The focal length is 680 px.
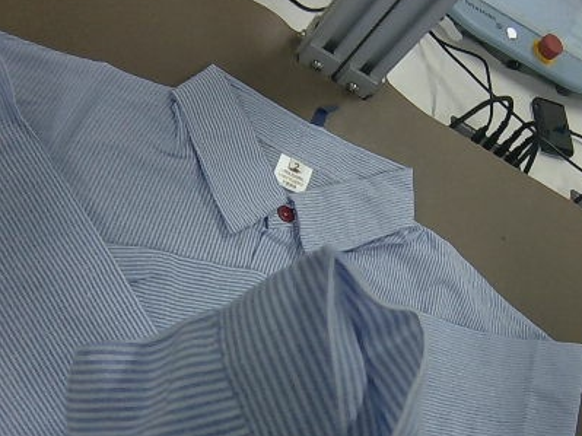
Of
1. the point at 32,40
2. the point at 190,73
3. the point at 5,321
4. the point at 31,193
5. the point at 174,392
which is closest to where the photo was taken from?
the point at 174,392

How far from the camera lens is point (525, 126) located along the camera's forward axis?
0.674 meters

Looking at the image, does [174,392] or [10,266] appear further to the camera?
[10,266]

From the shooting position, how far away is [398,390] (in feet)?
0.648

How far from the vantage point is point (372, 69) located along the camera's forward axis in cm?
51.6

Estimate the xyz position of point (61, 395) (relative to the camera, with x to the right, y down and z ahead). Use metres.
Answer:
(-0.118, 0.092, 0.355)

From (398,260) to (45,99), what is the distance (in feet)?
0.840

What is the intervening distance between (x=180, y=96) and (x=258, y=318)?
28.0cm

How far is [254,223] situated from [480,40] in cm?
47.6

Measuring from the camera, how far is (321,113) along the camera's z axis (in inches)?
20.46

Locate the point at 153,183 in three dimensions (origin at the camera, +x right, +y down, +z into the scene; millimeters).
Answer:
(-85, -21, 436)

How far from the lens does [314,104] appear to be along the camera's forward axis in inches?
20.45

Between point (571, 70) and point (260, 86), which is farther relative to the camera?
point (571, 70)

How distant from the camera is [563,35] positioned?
0.866 m

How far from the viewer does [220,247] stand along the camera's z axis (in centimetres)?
43.2

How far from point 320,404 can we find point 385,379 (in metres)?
0.021

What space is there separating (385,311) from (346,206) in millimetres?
278

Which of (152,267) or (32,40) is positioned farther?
(32,40)

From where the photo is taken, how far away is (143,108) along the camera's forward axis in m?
0.452

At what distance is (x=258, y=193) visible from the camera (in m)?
0.458

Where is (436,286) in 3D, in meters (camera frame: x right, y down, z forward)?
(0.109, 0.051, 0.497)

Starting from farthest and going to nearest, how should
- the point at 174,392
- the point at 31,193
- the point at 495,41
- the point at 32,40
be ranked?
the point at 495,41 > the point at 32,40 > the point at 31,193 > the point at 174,392

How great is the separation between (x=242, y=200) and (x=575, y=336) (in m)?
0.304
